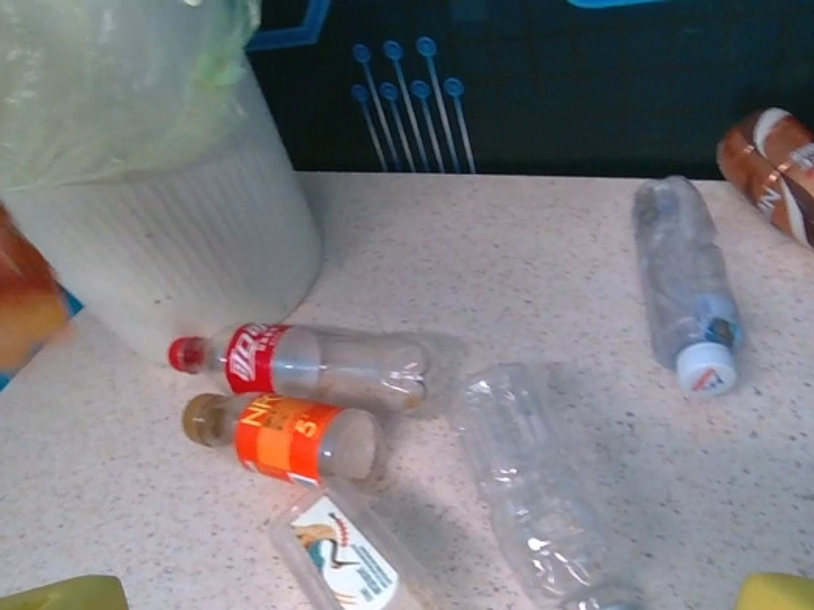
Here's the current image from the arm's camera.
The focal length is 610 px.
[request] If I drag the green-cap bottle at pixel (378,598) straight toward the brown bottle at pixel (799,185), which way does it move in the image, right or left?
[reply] right
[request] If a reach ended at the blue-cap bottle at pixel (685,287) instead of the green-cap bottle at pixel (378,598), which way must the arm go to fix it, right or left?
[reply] left
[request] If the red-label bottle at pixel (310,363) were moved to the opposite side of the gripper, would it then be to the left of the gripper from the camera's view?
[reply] no
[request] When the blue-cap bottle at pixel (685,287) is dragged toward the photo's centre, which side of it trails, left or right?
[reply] right
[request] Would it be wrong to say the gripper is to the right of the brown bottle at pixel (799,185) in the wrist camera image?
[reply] yes
